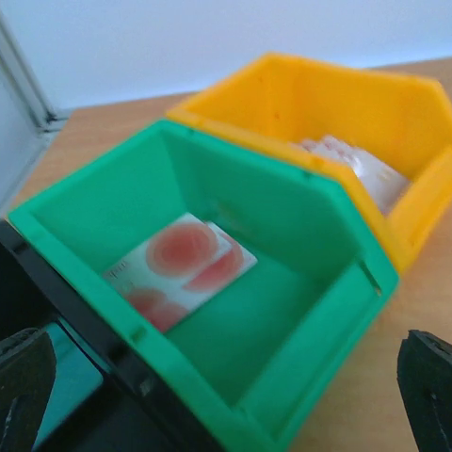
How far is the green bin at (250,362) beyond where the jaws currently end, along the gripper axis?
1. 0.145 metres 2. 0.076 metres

2. 0.076 metres

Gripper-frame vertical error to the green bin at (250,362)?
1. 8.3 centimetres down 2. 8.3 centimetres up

1. 8.3 centimetres down

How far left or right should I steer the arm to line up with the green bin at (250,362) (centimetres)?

1.3 centimetres to the right

